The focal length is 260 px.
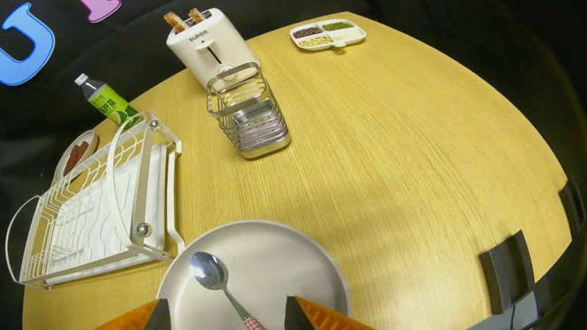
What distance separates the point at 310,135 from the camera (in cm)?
33.4

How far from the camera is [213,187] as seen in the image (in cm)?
32.7

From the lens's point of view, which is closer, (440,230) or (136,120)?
(440,230)

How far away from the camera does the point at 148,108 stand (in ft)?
1.889

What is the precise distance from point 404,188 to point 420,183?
20 millimetres

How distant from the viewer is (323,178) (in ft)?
0.938

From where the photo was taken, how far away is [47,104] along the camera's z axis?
1.820 ft

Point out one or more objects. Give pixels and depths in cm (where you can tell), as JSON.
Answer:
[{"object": "spoon", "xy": [236, 307], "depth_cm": 21.3}, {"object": "toaster", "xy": [206, 42], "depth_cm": 37.1}, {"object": "plate", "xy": [259, 264], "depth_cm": 23.7}, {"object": "white dish rack", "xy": [104, 213], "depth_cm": 36.1}, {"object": "wire basket", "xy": [249, 113]}]

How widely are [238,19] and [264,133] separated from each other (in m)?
0.605

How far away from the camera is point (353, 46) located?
453mm

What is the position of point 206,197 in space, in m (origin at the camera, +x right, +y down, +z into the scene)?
(-0.113, 0.048, 0.319)

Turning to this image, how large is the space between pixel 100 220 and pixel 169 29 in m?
0.639

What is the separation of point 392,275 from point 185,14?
82.5 cm

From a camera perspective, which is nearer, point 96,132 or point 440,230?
point 440,230

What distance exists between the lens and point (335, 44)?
439 millimetres

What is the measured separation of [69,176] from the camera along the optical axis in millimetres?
378

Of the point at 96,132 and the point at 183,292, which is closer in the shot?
the point at 183,292

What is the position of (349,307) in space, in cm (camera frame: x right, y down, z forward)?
(5.4, 12.7, 17.4)
